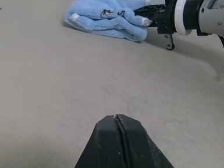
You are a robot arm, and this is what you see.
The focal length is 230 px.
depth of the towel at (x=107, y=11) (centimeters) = 41.5
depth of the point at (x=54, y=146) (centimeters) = 19.5
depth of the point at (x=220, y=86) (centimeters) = 35.5
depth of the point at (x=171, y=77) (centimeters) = 34.7
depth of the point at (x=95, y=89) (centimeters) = 28.1
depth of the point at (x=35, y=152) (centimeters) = 18.5
